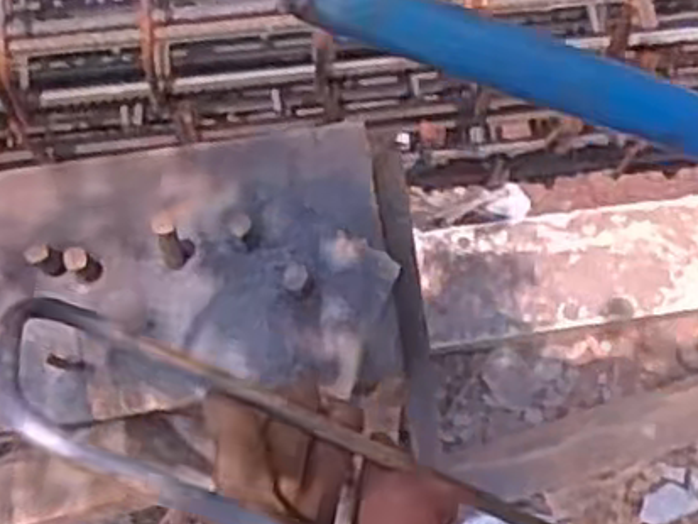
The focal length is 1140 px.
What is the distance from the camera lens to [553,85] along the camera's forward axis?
0.363 m

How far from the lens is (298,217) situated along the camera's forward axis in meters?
0.528

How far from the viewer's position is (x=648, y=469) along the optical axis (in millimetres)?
1219

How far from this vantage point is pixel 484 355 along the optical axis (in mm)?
1273

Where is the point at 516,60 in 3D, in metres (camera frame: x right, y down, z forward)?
(0.052, -0.063, 0.352)

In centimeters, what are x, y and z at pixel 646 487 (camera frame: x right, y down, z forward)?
(31.4, 23.8, 121.5)

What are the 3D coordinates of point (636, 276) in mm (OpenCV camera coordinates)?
(309, 15, 1225)

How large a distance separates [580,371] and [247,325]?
2.682 feet

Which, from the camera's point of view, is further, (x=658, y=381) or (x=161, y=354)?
(x=658, y=381)

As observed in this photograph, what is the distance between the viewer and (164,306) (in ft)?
1.711

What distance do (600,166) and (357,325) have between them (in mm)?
770

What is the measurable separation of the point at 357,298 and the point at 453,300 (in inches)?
28.09

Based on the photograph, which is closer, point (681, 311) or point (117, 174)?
point (117, 174)

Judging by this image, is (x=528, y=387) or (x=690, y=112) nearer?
(x=690, y=112)

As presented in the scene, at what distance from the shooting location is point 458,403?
4.158 ft

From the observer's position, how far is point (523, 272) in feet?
4.043

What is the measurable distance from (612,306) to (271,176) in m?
0.763

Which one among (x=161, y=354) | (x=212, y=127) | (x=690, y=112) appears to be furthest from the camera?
(x=212, y=127)

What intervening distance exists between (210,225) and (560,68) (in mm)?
216

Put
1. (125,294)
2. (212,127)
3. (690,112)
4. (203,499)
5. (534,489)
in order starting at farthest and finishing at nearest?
(534,489), (212,127), (125,294), (690,112), (203,499)

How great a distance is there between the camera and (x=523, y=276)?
1.231 meters

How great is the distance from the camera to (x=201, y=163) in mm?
535

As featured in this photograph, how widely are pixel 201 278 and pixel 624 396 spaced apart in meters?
0.836
